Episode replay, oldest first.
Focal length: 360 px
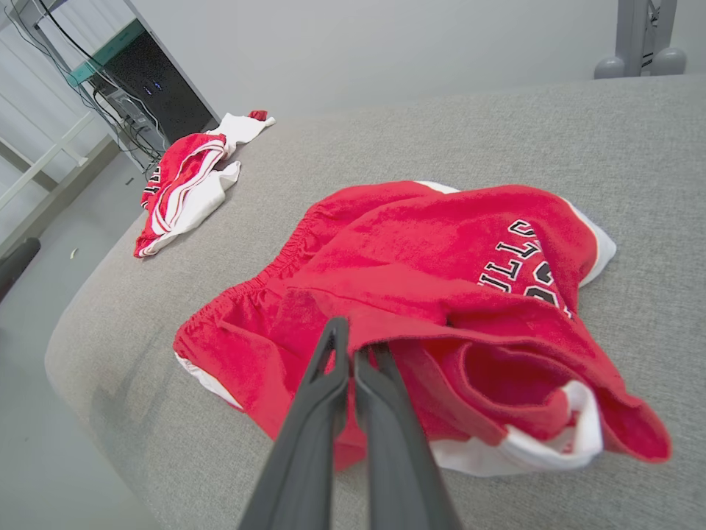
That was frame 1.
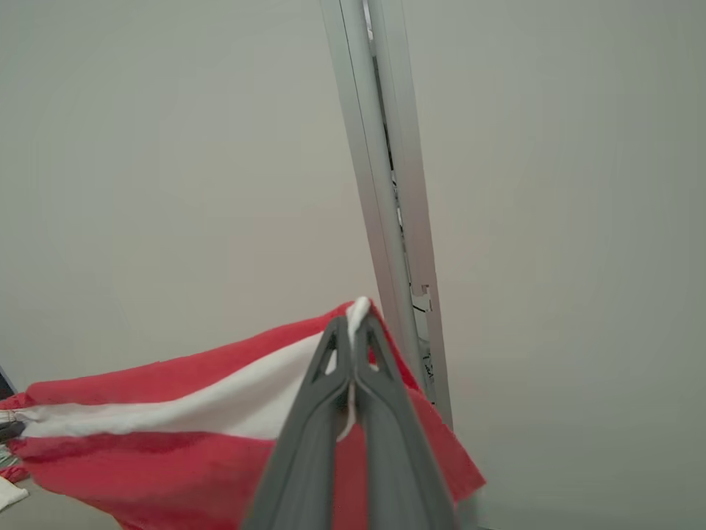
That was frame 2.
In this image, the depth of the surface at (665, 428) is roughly 365 millimetres.
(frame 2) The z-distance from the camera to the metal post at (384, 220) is 394 millimetres.
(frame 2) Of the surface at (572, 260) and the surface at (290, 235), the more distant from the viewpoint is the surface at (290, 235).
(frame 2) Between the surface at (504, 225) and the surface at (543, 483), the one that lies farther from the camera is the surface at (543, 483).
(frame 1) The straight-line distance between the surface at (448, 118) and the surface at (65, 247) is 2193 millimetres.
